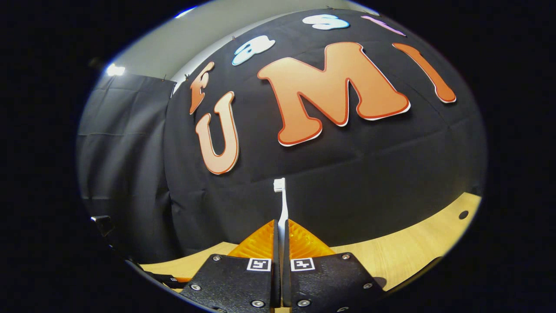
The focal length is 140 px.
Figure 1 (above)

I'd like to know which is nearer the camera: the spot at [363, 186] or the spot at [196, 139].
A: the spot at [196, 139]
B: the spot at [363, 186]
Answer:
B
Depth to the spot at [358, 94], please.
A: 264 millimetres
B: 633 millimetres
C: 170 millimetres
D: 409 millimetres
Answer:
A
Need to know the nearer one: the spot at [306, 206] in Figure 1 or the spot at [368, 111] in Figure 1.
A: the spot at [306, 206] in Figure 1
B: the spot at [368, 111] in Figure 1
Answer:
B
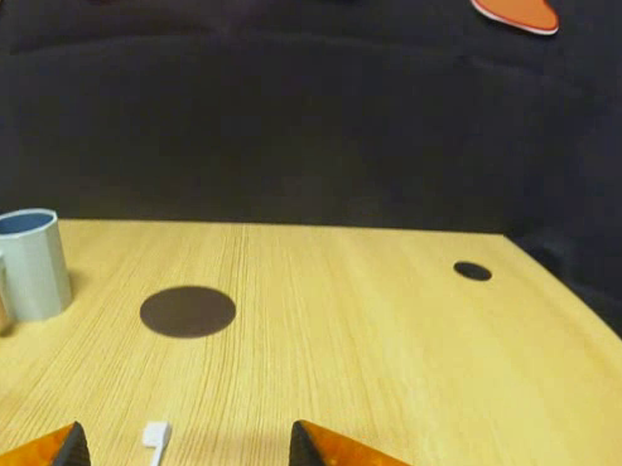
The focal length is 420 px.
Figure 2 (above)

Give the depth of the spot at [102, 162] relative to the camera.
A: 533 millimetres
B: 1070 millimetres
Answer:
A
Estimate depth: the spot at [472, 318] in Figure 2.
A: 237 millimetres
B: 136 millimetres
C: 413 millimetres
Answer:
C
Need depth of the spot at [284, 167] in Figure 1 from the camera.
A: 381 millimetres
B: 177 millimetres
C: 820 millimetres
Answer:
A
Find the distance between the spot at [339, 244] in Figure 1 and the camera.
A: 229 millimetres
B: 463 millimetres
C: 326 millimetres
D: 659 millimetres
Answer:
C
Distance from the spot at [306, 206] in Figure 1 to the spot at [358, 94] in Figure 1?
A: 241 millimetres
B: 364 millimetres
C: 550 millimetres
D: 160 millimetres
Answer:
B
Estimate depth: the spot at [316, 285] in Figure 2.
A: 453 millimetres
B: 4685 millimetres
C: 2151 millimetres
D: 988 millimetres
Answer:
A
